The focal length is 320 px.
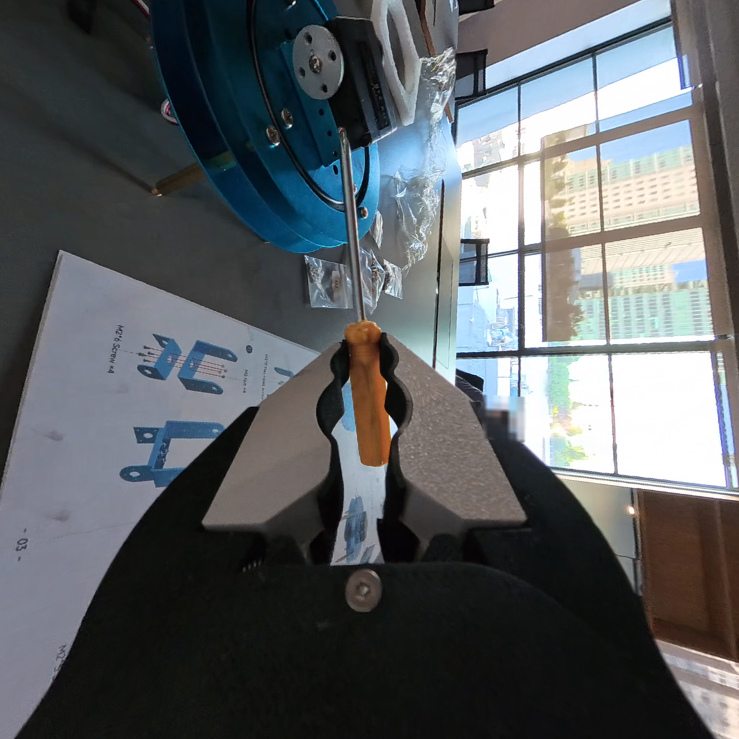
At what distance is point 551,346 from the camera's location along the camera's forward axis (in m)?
3.31

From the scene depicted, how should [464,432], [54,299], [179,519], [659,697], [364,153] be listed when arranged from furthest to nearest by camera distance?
[364,153]
[54,299]
[464,432]
[179,519]
[659,697]

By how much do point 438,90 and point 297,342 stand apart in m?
0.56

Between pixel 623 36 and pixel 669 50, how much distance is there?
53.0 centimetres

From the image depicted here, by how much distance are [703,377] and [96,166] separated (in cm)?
392.7

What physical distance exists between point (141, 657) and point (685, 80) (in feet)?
17.31

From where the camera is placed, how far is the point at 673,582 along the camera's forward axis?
2.32 meters

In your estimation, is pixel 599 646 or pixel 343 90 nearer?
pixel 599 646

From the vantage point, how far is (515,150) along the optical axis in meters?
3.96

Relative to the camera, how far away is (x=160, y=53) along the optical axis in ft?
0.36

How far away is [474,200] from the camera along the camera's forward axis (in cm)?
408.0

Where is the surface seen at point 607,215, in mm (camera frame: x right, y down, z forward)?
(2494, -1606, 3296)

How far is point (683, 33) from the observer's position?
316.7 cm

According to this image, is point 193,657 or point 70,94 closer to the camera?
point 193,657

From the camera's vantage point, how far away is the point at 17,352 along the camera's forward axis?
112mm

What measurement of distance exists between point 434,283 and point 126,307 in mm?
510

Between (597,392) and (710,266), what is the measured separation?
1.41 meters

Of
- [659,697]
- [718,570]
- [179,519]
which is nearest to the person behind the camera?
[659,697]

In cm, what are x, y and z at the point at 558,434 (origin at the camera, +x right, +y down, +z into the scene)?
(188.2, 63.5, 312.8)

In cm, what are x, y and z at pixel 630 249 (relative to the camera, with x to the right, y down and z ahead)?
(259.6, -119.4, 313.7)

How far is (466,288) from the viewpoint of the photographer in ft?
12.78

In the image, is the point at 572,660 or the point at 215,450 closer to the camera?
the point at 572,660

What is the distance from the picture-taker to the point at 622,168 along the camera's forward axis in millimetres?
3317
